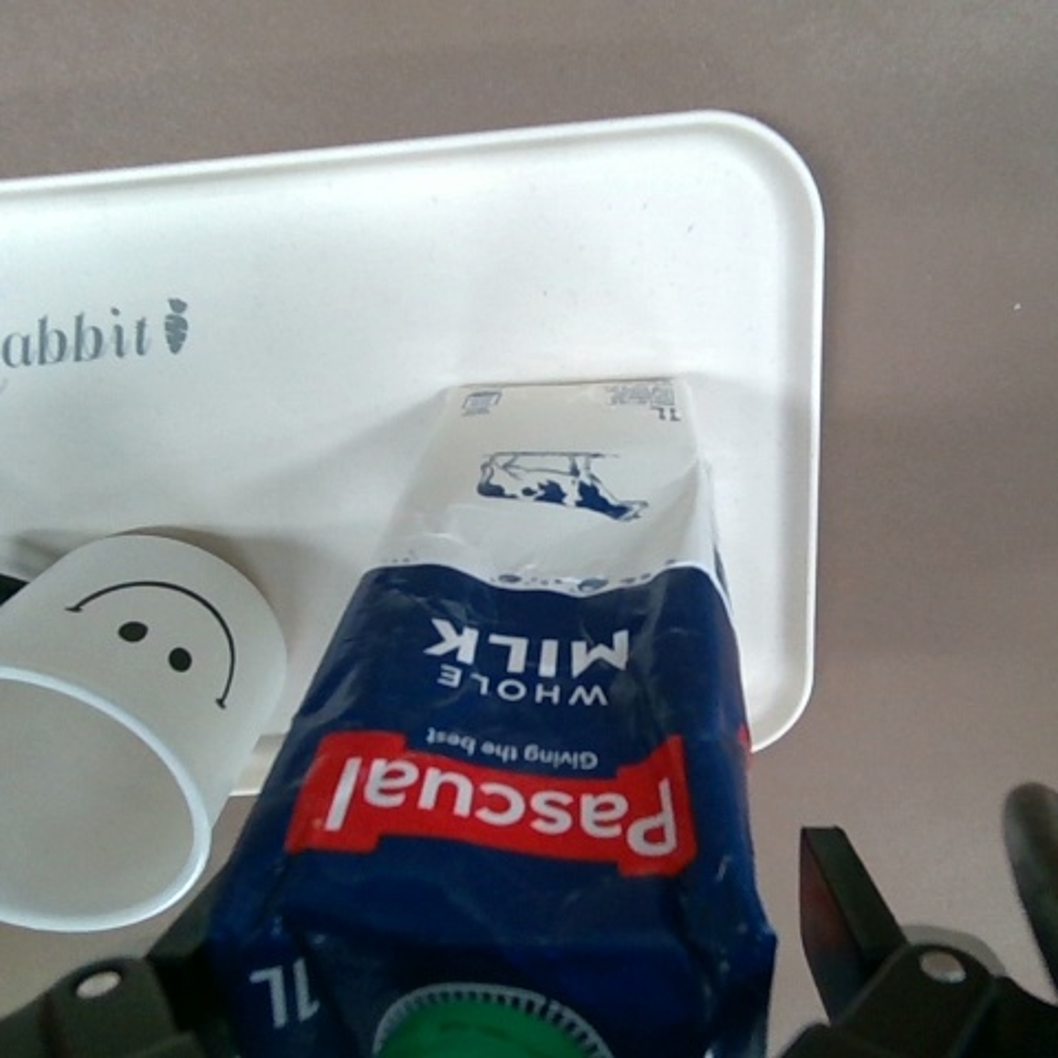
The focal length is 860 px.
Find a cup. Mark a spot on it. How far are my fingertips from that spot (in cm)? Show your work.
Where the fingertips would meet: at (548, 843), depth ≈ 16.4 cm
Cup: at (73, 743), depth ≈ 27.6 cm
Forward = object depth - fingertip depth = 27.6 - 16.4 = 11.2 cm
Right of the fingertips ≈ -16.2 cm
Down from the fingertips ≈ 0.9 cm
Total distance = √(forward² + right² + down²) = √(11.2² + (-16.2)² + 0.9²) = 19.7 cm
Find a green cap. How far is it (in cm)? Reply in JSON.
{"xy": [455, 1026], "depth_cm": 10.2}
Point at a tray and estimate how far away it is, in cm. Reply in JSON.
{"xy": [206, 351], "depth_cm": 26.2}
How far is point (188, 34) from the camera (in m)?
0.228
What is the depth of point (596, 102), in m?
0.236
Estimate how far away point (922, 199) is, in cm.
24.8
